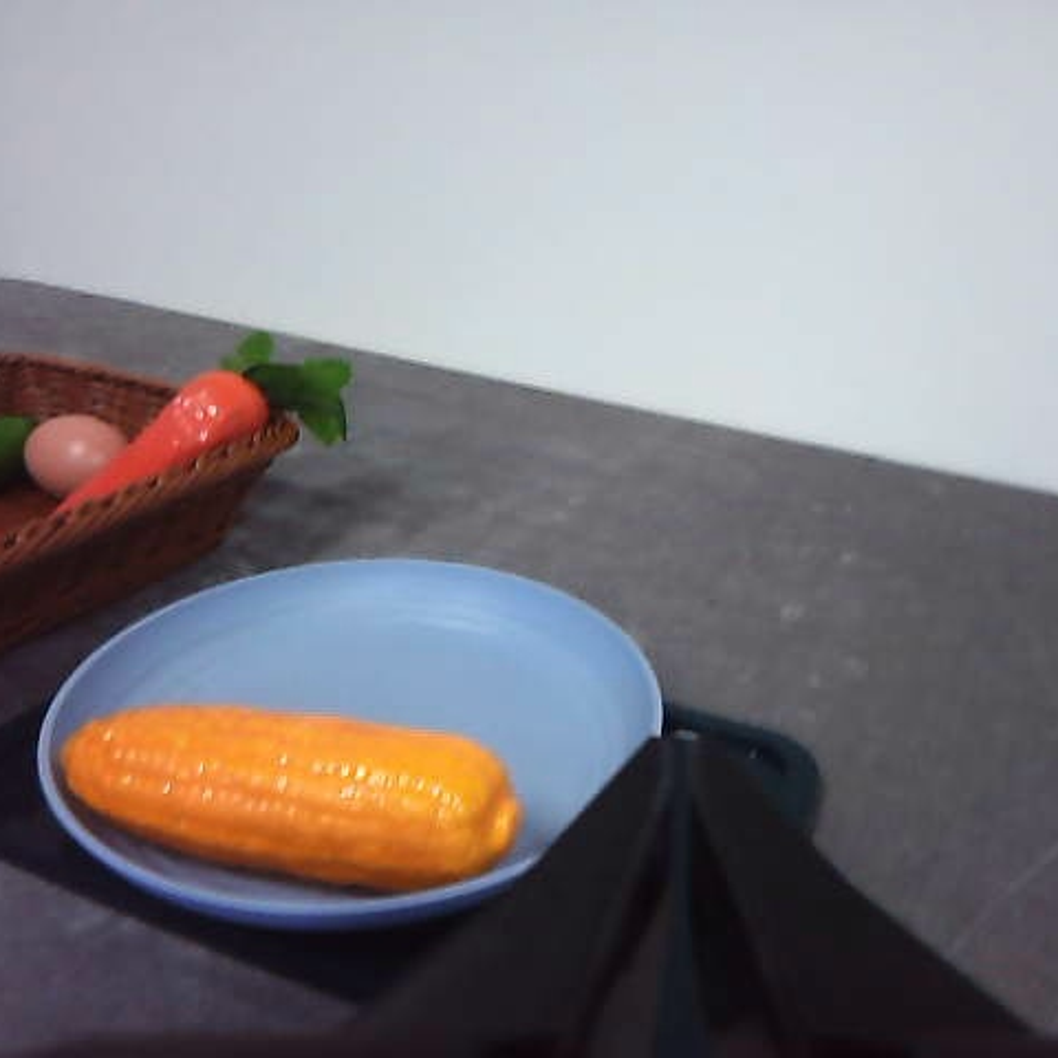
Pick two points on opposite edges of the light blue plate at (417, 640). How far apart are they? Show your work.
Physical size ≈ 19.1 cm
Edges: (39, 759), (660, 730)
Apparent size = sqrt((660 - 39)^2 + (759 - 730)^2) = 622 px
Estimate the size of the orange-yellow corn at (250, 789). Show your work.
Physical size ≈ 13.5 cm
Edges: (61, 763), (519, 826)
Apparent size = sqrt((519 - 61)^2 + (826 - 763)^2) = 462 px
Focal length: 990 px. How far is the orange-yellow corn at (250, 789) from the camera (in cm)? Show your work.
Depth = focal length * physical size / apparent size = 990 * 13.5 / 462 = 28.9 cm
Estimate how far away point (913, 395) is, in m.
0.722
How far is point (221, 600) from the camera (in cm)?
39.3
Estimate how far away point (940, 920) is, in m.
0.323
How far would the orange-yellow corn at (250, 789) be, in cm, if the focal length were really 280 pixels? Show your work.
Depth = focal length * physical size / apparent size = 280 * 13.5 / 462 = 8.2 cm
